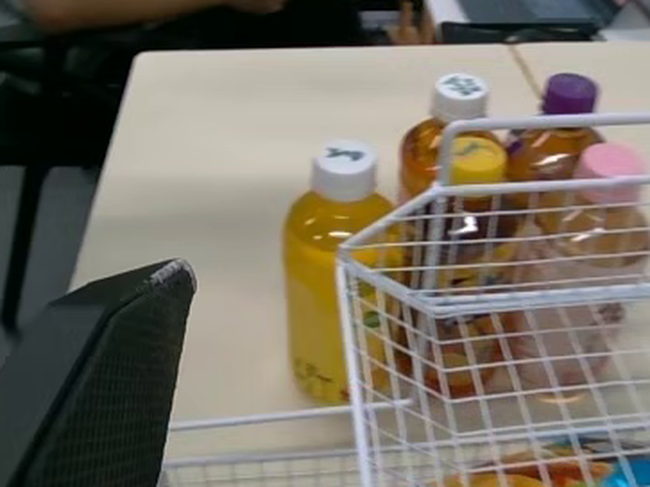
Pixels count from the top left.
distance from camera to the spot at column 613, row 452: 269 millimeters
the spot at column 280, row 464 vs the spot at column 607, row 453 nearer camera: the spot at column 607, row 453
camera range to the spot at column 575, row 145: 378 millimeters
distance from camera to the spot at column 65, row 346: 72 millimeters
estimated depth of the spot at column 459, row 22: 1022 millimeters
